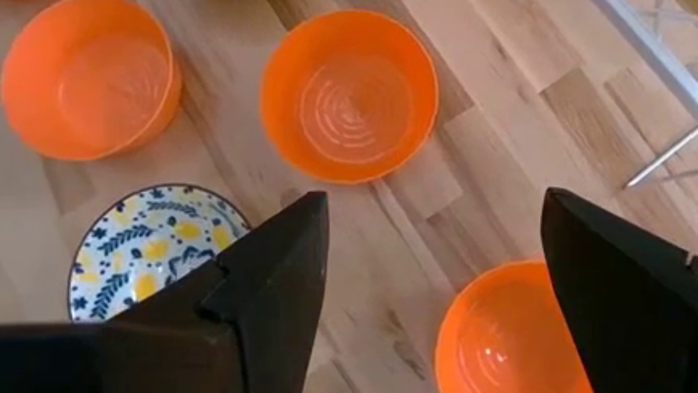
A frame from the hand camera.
(1) To reach the plain orange-red mini bowl located at (509, 368) in this image, which way should the orange bowl located at (348, 86) go vertically?
Solution: down
(2) With the plain orange-red mini bowl located at (509, 368) as the goal, is the required motion of the orange bowl located at (348, 86) to the left or to the right in the image?
Solution: right
